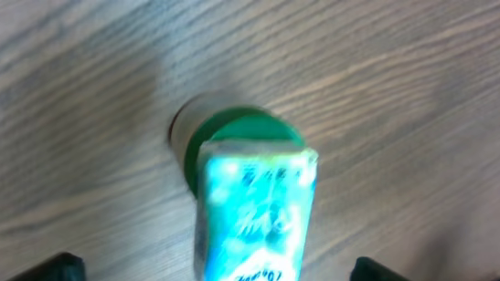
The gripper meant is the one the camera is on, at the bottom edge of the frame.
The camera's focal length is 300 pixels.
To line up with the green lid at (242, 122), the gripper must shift right.
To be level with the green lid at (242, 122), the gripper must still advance 67 millimeters.
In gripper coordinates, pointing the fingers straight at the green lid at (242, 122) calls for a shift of 15 millimeters right and 27 millimeters up.
